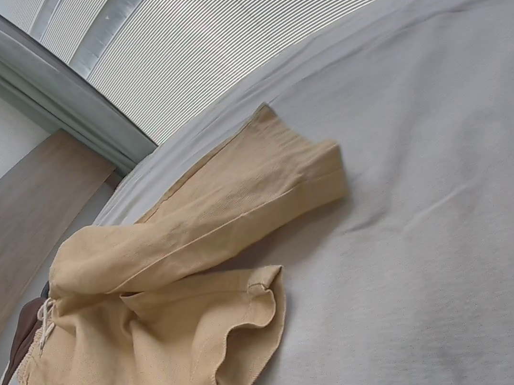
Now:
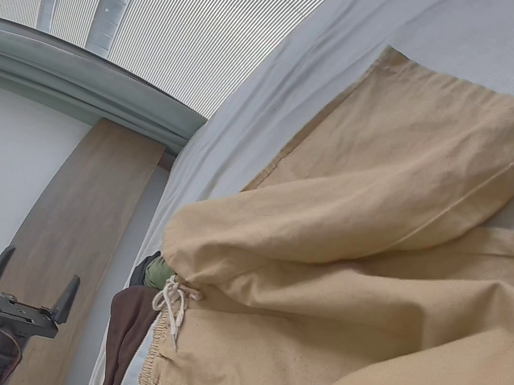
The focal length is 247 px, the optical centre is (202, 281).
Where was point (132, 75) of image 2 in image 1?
[96, 94]
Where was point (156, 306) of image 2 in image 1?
[40, 316]
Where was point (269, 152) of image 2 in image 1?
[162, 192]
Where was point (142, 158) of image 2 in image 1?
[90, 174]
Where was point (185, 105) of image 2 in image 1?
[141, 131]
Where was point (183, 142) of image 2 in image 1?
[131, 166]
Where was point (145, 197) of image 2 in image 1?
[84, 213]
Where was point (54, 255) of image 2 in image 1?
out of view
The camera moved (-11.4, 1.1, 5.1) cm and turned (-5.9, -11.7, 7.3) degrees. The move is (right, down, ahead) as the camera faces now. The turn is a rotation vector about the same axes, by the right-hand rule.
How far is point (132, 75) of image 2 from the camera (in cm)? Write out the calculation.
In image 1: (96, 94)
Lens distortion: too large to triangulate
Depth by eye ≈ 97.3 cm
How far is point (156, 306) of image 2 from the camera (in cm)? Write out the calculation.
In image 1: (40, 316)
Lens distortion: too large to triangulate
Depth by eye ≈ 37.4 cm
